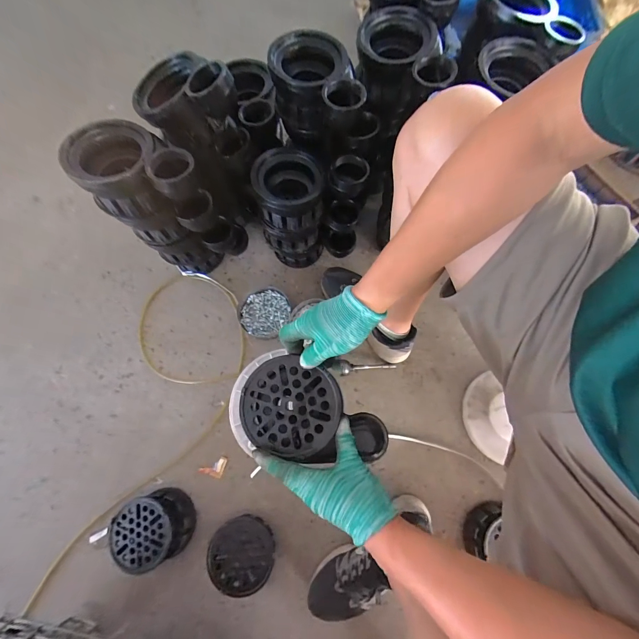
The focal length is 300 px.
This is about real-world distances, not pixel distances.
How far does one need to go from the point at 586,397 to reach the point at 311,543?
0.60 metres

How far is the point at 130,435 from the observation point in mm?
714

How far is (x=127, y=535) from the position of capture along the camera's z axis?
61.0 centimetres

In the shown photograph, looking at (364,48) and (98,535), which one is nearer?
(364,48)

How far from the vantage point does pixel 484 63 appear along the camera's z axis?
0.54 metres

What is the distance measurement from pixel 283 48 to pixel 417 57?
0.835ft

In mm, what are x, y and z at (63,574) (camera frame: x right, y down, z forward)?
(-517, 515, 612)

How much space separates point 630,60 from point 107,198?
64.9 cm

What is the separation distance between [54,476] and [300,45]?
1.05 metres

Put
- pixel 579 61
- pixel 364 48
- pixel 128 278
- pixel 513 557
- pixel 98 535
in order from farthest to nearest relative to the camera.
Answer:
1. pixel 128 278
2. pixel 98 535
3. pixel 364 48
4. pixel 513 557
5. pixel 579 61

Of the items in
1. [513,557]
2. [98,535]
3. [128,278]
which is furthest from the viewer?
[128,278]

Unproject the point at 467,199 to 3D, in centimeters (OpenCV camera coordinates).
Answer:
(14.7, -11.9, 30.1)

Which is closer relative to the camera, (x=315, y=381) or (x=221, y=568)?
(x=315, y=381)

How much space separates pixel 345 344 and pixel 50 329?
81.9 centimetres

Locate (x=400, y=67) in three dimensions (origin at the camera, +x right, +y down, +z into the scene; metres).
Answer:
(0.148, -0.457, 0.551)

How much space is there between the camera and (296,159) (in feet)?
2.02

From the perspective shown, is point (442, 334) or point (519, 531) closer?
point (519, 531)

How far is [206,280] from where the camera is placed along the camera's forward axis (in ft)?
2.67

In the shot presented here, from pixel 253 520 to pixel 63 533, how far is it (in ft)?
1.32

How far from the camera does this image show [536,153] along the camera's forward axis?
27.6cm

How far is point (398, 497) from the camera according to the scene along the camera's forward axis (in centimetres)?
65.2

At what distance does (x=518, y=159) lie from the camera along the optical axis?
0.28 metres

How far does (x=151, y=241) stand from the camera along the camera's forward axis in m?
0.63
